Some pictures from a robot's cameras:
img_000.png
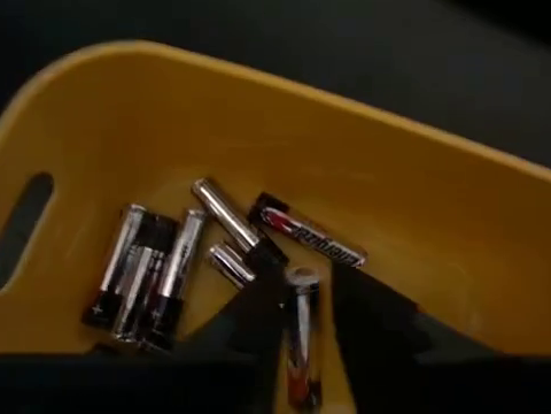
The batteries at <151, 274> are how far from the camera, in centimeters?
The batteries at <151, 274> are at a depth of 13 centimeters.
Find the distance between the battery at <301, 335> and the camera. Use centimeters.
The distance between the lens and the battery at <301, 335> is 13 centimeters.
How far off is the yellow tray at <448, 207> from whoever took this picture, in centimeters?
Judging by eye, the yellow tray at <448, 207> is 12 centimeters from the camera.
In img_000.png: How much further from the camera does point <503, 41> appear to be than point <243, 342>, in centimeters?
Relative to the camera, point <503, 41> is deeper than point <243, 342> by 11 centimeters.
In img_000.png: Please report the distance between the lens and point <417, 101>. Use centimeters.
Seen from the camera, point <417, 101> lies at a depth of 16 centimeters.
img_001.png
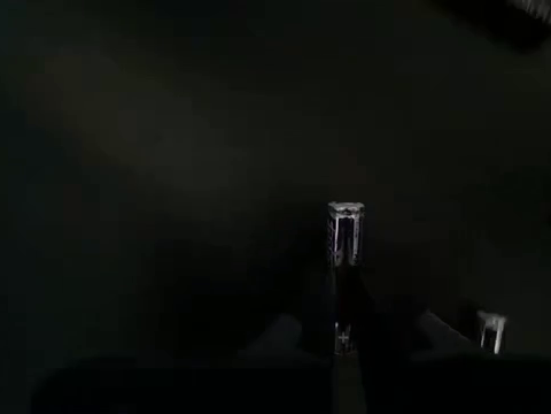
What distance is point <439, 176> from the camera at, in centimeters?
Looking through the camera, point <439, 176> is about 13 centimeters away.
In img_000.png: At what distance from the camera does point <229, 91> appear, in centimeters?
Point <229, 91> has a depth from the camera of 9 centimeters.
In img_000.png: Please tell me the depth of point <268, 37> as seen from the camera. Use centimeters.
The z-distance from the camera to point <268, 37> is 17 centimeters.
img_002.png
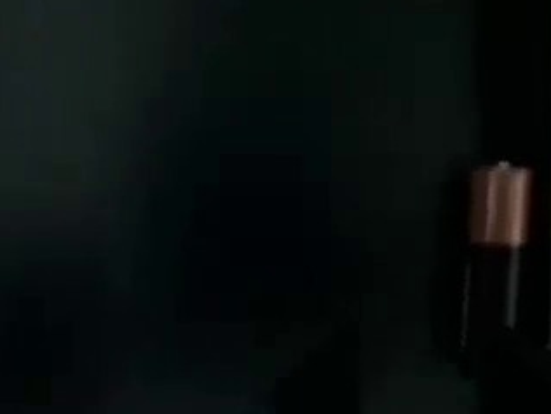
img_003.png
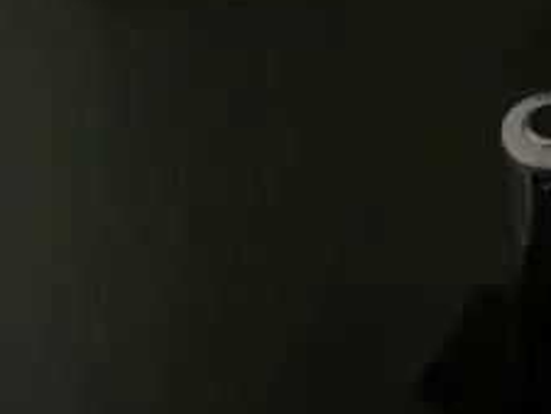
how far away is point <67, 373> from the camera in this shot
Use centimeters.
From the viewpoint of this photo, point <67, 373> is 27 centimeters away.
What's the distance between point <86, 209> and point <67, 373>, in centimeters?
The distance from point <86, 209> to point <67, 373> is 5 centimeters.
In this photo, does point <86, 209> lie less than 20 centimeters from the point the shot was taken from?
No.
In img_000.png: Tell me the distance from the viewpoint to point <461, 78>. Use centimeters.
The distance between the lens and point <461, 78> is 16 centimeters.
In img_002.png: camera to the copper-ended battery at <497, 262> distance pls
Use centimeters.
The copper-ended battery at <497, 262> sits 12 centimeters from the camera.
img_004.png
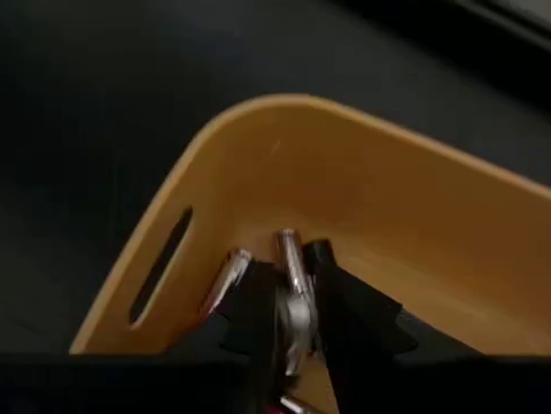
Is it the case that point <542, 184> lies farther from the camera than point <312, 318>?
Yes.
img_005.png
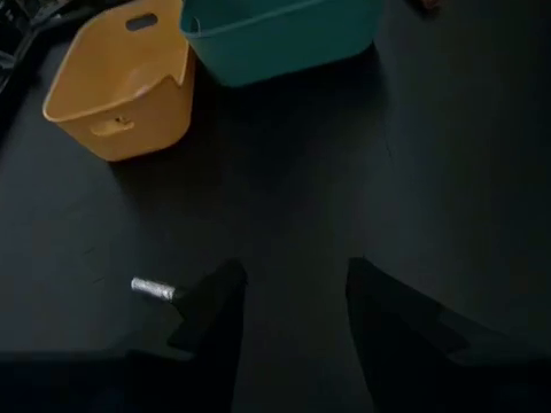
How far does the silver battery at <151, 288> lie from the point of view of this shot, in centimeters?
From where the picture was taken, the silver battery at <151, 288> is about 22 centimeters away.
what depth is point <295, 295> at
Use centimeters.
The photo places point <295, 295> at a depth of 20 centimeters.
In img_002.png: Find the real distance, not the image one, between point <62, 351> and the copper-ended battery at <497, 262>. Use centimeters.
The estimated distance from the copper-ended battery at <497, 262> to point <62, 351> is 9 centimeters.
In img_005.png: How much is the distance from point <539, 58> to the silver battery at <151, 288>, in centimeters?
In the real scene, point <539, 58> and the silver battery at <151, 288> are separated by 29 centimeters, point to point.
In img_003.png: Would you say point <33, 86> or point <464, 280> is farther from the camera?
Between point <464, 280> and point <33, 86>, the one that lies farther from the camera is point <33, 86>.
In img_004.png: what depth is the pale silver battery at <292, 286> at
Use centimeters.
The scene depth at the pale silver battery at <292, 286> is 12 centimeters.
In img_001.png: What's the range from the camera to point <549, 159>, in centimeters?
The photo places point <549, 159> at a depth of 13 centimeters.
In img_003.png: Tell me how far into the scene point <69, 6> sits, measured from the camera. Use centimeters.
Judging by eye, point <69, 6> is 31 centimeters from the camera.
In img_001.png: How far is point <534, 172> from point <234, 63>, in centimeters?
The distance from point <534, 172> to point <234, 63> is 12 centimeters.
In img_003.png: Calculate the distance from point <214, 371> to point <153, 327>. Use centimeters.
A string stretched from point <214, 371> to point <153, 327> would measure 3 centimeters.
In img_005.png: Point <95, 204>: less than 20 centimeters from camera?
No.
